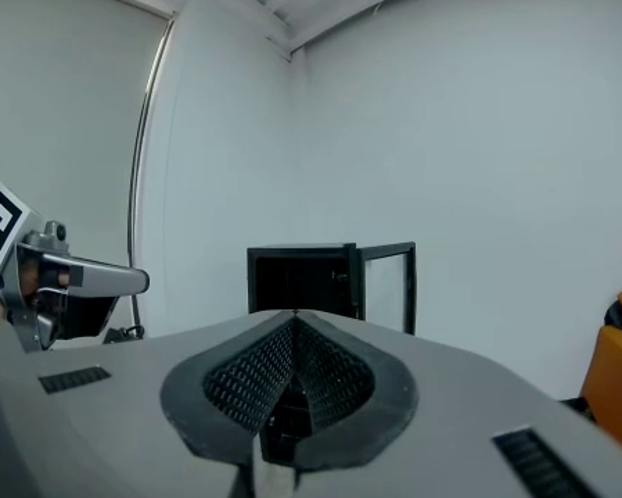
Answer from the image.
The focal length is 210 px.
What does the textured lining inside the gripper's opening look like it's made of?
Black rubber or plastic
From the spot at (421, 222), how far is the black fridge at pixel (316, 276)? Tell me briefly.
The distance is about 0.679 metres.
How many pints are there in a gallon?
Eight pints
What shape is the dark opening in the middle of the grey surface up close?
It is roughly a teardrop, pointed at the far end and rounded along its sides.
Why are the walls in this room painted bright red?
They aren't red; the walls are a pale whitish colour.
